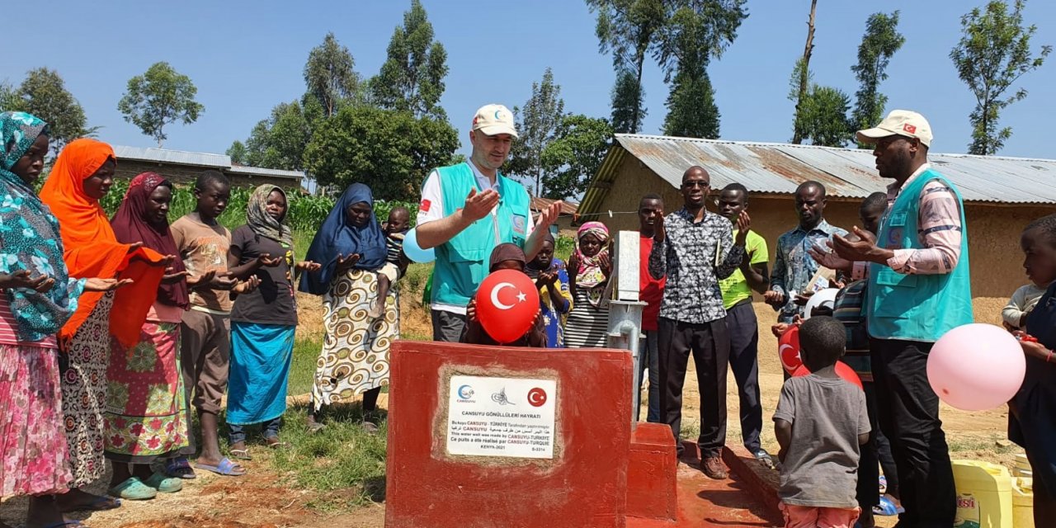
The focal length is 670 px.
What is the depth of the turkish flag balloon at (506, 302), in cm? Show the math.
Edge pixels: (505, 268), (505, 344)
True span ≈ 32.0 cm
Span in pixels = 344 - 268 = 76 px
Distance = focal length · true span / span in pixels = 670 · 32.0 / 76 = 282.1 cm
